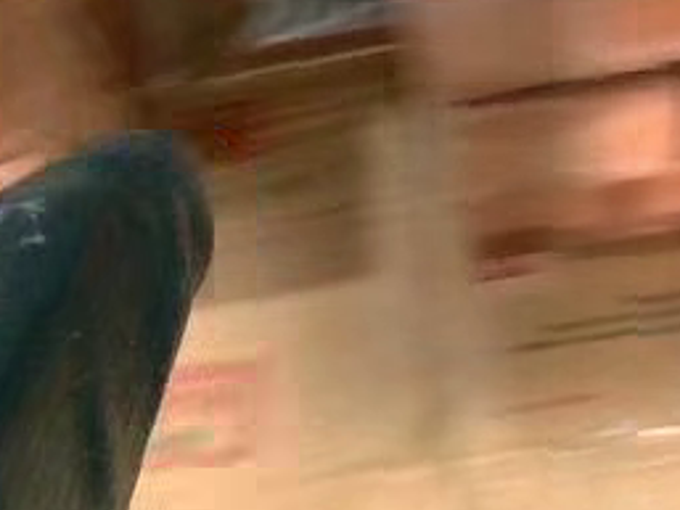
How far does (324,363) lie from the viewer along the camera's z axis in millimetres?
522

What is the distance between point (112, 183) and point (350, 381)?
1.426 feet

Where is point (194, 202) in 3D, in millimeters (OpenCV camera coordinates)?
(-13, -5, 101)

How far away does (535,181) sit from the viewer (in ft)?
1.497

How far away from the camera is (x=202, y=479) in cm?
50.6

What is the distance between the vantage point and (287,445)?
506 millimetres

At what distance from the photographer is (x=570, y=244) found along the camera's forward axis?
51.0cm

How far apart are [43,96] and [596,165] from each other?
0.764 feet

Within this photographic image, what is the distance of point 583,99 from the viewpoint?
407 millimetres

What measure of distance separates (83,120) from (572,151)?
0.221 metres

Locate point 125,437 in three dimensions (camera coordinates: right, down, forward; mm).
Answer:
(-16, 14, 86)

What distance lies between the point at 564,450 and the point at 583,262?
9.3 cm

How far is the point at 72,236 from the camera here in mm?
76

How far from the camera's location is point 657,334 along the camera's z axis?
1.619 feet

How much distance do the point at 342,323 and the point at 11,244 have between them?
0.457 m

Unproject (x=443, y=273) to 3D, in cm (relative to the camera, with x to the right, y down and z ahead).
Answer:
(5.0, 0.9, 53.0)

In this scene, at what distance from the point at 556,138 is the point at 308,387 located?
0.566ft

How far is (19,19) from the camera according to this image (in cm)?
44.2
